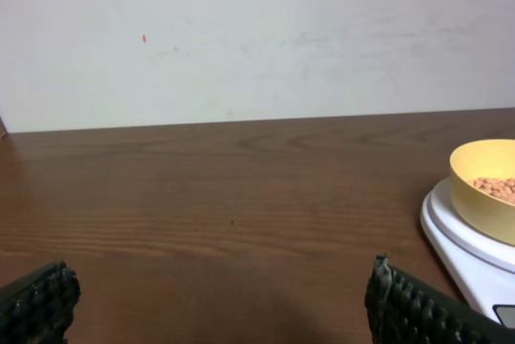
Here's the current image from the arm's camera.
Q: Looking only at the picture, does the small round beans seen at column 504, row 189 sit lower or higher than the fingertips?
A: higher
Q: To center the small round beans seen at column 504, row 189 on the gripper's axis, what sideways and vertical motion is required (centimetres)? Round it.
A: right 26, down 7
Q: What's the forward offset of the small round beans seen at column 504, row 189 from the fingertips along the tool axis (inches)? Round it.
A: 7
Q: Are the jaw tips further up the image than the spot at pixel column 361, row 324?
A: yes
